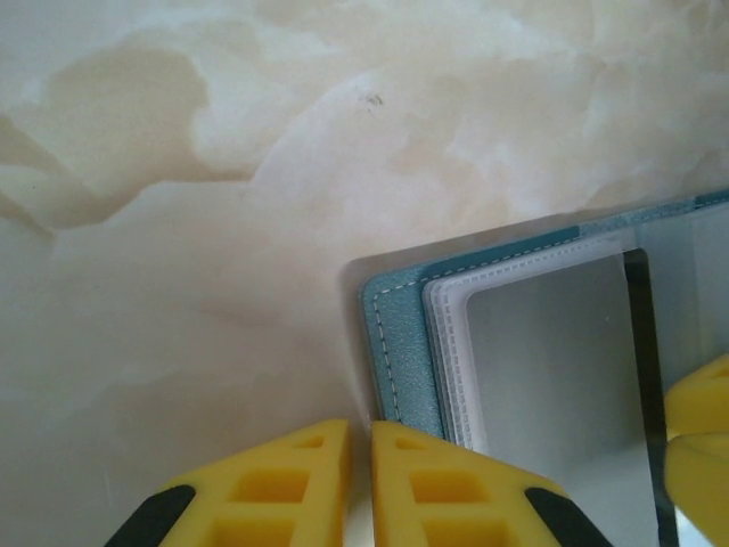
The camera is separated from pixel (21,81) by 7 cm.
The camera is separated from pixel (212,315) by 8 cm.
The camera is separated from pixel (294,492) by 7 cm.
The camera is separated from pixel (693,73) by 12 cm.
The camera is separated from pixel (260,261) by 9 cm.
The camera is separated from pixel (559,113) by 11 cm.
